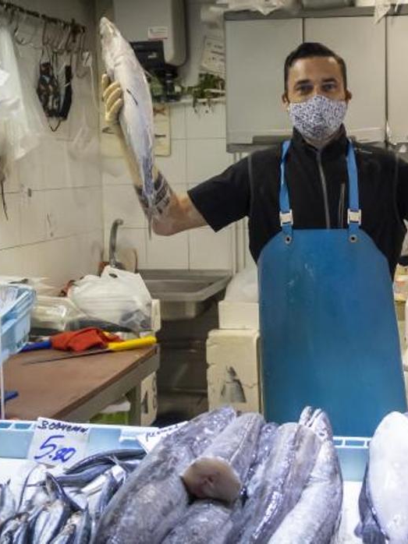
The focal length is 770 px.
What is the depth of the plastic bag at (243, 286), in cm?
446.9
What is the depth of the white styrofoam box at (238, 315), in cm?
434.0
